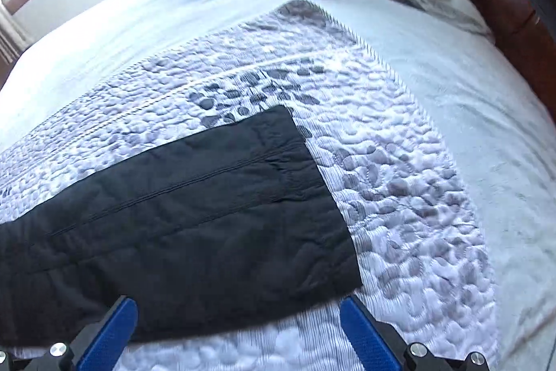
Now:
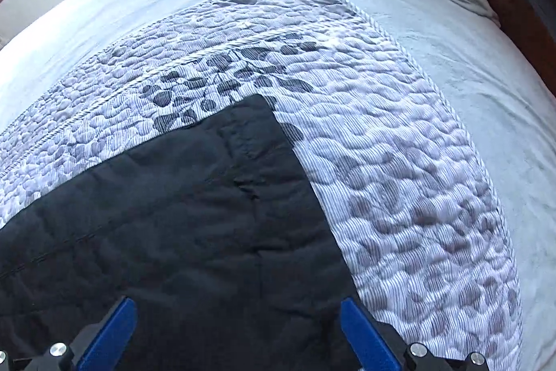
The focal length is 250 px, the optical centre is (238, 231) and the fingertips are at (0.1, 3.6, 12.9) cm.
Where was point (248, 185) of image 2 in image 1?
[275, 162]
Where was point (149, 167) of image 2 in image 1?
[201, 150]
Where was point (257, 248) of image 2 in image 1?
[281, 199]
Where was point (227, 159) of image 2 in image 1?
[260, 146]
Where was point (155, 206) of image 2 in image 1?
[208, 174]
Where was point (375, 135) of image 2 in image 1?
[363, 135]
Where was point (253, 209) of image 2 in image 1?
[279, 176]
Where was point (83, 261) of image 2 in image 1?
[144, 215]
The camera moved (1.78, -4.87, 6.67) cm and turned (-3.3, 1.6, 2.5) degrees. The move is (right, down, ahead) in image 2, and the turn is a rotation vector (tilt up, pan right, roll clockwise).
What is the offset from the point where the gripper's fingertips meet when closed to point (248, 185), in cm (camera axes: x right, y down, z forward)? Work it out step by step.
Same point in image 1: (275, 162)
Lens distortion: too large to triangulate
Depth ≈ 14.8 cm
Right of the camera = (x - centre x) · depth / focal length = (248 - 238) · 14.8 / 250 = 0.6 cm
Down from the camera = (y - centre y) · depth / focal length = (185 - 231) · 14.8 / 250 = -2.7 cm
Offset = (right, down, depth) - fingertips = (0.6, -2.7, 14.8) - (0.1, 3.6, 12.9) = (0.5, -6.3, 1.9) cm
Between the fingers? no
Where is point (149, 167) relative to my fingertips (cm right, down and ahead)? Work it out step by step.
Same point in image 1: (201, 150)
Lens distortion: too large to triangulate
Depth ≈ 17.2 cm
Right of the camera ≈ -6.6 cm
Down from the camera ≈ -4.7 cm
Offset = (right, down, depth) - fingertips = (-6.6, -4.7, 17.2) - (0.1, 3.6, 12.9) = (-6.7, -8.3, 4.3) cm
Between the fingers? no
